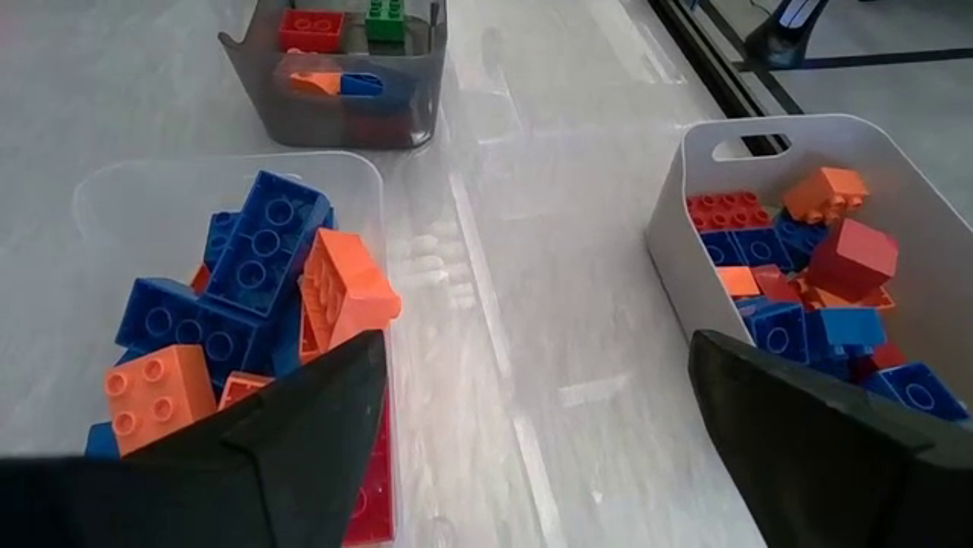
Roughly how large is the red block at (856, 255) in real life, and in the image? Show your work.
True size ~ 4.1 cm
Opposite edges: (840, 295), (869, 227)
Size in pixels = sqrt((869 - 840)**2 + (295 - 227)**2) = 74 px
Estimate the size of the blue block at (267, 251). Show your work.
True size ~ 6.5 cm
Opposite edges: (241, 309), (298, 184)
Size in pixels = sqrt((298 - 241)**2 + (309 - 184)**2) = 137 px
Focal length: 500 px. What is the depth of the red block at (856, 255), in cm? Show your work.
Depth = focal length * true size / size in pixels = 500 * 4.1 / 74 = 27.7 cm
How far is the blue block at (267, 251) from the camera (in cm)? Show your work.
Depth = focal length * true size / size in pixels = 500 * 6.5 / 137 = 23.7 cm
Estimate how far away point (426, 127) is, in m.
0.37
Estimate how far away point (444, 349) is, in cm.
28.8
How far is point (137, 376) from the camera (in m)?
0.20
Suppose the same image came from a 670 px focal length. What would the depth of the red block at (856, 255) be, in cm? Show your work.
Depth = focal length * true size / size in pixels = 670 * 4.1 / 74 = 37.1 cm
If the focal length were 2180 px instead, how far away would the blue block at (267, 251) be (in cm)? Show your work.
Depth = focal length * true size / size in pixels = 2180 * 6.5 / 137 = 103.4 cm
